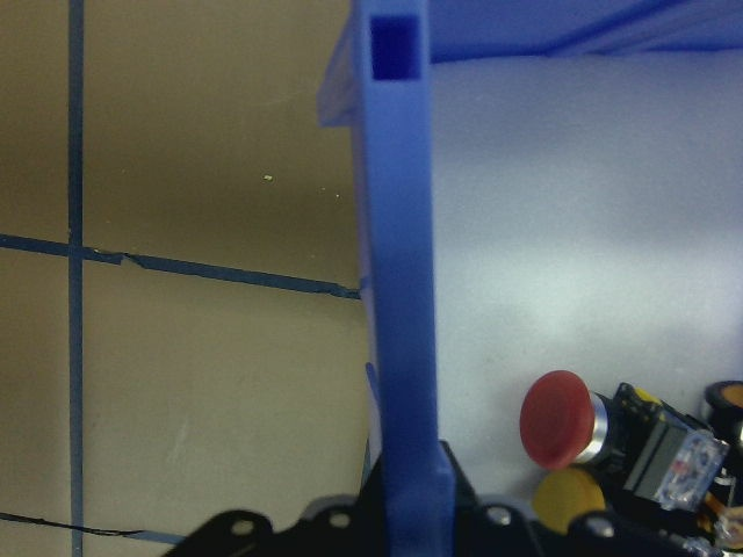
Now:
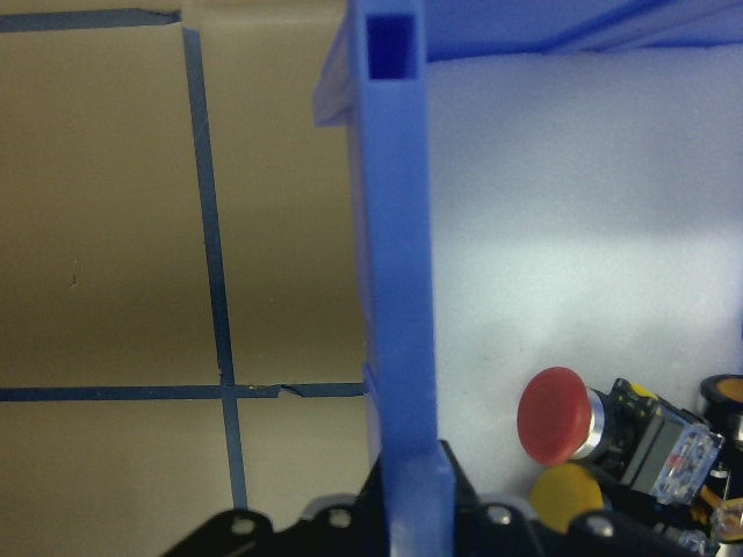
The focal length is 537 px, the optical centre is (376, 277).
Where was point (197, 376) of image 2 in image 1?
[48, 232]
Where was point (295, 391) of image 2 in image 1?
[137, 261]
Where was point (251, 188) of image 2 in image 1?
[116, 61]
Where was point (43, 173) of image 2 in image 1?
out of view
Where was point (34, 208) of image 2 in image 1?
out of view
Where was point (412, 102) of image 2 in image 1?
moved
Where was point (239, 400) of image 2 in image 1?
[85, 262]
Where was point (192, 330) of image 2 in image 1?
[47, 187]
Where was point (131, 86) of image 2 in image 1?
out of view
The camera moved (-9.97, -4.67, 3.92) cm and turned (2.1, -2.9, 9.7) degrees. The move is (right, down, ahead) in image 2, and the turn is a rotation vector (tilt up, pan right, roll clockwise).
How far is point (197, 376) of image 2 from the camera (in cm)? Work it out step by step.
Same point in image 1: (48, 232)
Lens distortion: small
Corrected for the turn = (48, 232) rotated by (-2.1, 2.9, -9.7) degrees = (83, 305)
Disparity in x = 83 - 197 = -114 px
Pixels from centre = 83 - 376 = -293 px
Depth = (focal length × move right - pixels from centre × move ahead) / disparity = (537 × (-9.97) - (-293) × 3.92) / (-114) = (-5353.89 - (-1148.56)) / (-114) = -4205.33 / (-114) = 36.9 cm
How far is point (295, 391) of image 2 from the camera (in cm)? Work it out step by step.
Same point in image 1: (137, 261)
Lens distortion: small
Corrected for the turn = (137, 261) rotated by (-2.1, 2.9, -9.7) degrees = (171, 318)
Disparity in x = 171 - 295 = -124 px
Pixels from centre = 171 - 376 = -205 px
Depth = (focal length × move right - pixels from centre × move ahead) / disparity = (537 × (-9.97) - (-205) × 3.92) / (-124) = (-5353.89 - (-803.6)) / (-124) = -4550.29 / (-124) = 36.7 cm
